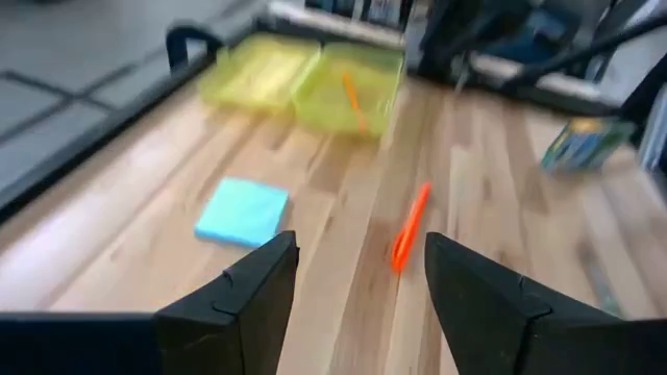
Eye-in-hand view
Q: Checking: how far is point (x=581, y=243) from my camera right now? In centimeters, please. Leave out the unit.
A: 40.1
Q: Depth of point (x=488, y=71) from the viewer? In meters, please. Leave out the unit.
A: 0.665
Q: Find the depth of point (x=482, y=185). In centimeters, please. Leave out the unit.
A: 44.9
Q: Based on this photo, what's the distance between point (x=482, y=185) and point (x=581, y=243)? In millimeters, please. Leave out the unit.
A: 130
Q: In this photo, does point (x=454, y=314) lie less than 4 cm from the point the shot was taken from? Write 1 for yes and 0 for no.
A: 0
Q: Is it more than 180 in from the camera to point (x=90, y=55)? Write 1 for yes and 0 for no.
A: 0
